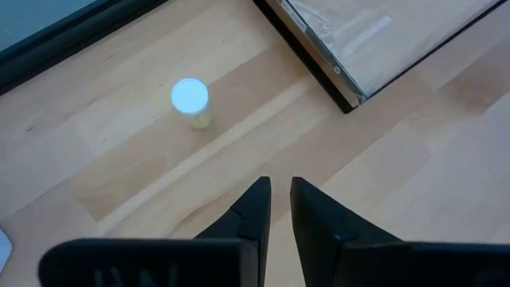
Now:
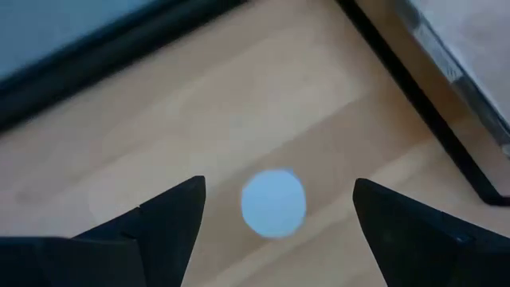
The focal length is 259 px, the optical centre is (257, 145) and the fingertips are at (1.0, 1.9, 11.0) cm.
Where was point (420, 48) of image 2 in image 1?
[286, 13]
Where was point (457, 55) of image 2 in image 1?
[302, 16]
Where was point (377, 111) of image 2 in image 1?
[273, 59]
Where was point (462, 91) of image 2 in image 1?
[310, 37]
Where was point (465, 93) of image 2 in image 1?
[311, 39]
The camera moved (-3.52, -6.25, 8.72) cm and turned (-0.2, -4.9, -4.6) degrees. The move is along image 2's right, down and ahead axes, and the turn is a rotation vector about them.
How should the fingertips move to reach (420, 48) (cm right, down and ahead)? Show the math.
Same point in image 1: (286, 13)
Lens distortion: small
Without the rotation = (286, 13) rotated by (0.2, 4.9, 4.6) degrees = (320, 14)
Parallax in x = 320 − 420 = -100 px
Pixels from centre = 320 − 257 = 63 px
Depth = (focal length × move right − pixels from centre × move ahead) ÷ parallax = (259 × (-3.52) − 63 × 8.72) ÷ (-100) = (-911.68 − 549.36) ÷ (-100) = -1461.04 ÷ (-100) = 14.6 cm
Right of the camera ≈ 9.3 cm
Down from the camera ≈ -5.6 cm
Offset = (right, down, depth) − fingertips = (9.3, -5.6, 14.6) − (1.0, 1.9, 11.0) = (8.3, -7.5, 3.6) cm
Between the fingers? no
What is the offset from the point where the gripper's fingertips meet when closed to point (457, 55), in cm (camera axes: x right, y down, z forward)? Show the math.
Same point in image 1: (302, 16)
Lens distortion: small
Without the rotation = (302, 16) rotated by (0.2, 4.9, 4.6) degrees = (336, 17)
Parallax in x = 336 − 457 = -121 px
Pixels from centre = 336 − 257 = 79 px
Depth = (focal length × move right − pixels from centre × move ahead) ÷ parallax = (259 × (-3.52) − 79 × 8.72) ÷ (-121) = (-911.68 − 688.88) ÷ (-121) = -1600.56 ÷ (-121) = 13.2 cm
Right of the camera ≈ 10.3 cm
Down from the camera ≈ -4.7 cm
Offset = (right, down, depth) − fingertips = (10.3, -4.7, 13.2) − (1.0, 1.9, 11.0) = (9.3, -6.6, 2.2) cm
Between the fingers? no
